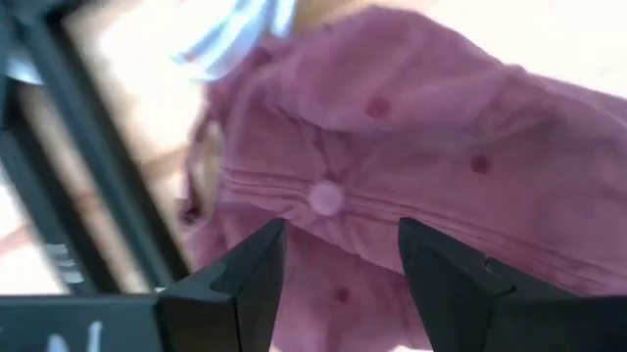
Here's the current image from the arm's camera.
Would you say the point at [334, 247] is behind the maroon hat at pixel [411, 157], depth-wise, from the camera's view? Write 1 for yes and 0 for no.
1
